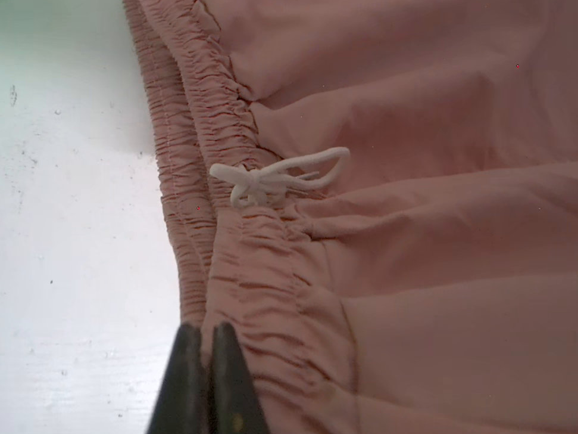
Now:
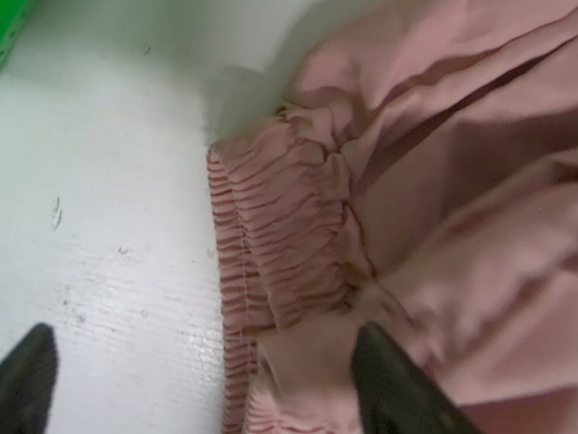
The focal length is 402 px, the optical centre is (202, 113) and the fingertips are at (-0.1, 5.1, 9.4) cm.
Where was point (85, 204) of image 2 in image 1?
[31, 87]
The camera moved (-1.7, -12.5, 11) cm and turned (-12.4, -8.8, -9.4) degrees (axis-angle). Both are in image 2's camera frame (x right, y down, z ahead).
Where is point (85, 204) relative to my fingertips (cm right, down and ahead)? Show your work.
In image 1: (31, 87)
Lens distortion: small
Corrected for the turn = (31, 87) rotated by (12.4, 8.8, 9.4) degrees = (108, -22)
Shift in y = -22 - 204 = -226 px
Pixels from centre = -22 - 113 = -135 px
Depth = (focal length · move down - pixels from centre · move ahead) / shift = (402 · (-12.5) - (-135) · 11) / (-226) = (-5025 - (-1485)) / (-226) = -3540 / (-226) = 15.7 cm
Right of the camera ≈ -4.6 cm
Down from the camera ≈ 3.3 cm
From the fingertips = (right, down, depth) - fingertips = (-4.6, 3.3, 15.7) - (-0.1, 5.1, 9.4) = (-4.5, -1.8, 6.3) cm
Between the fingers? no
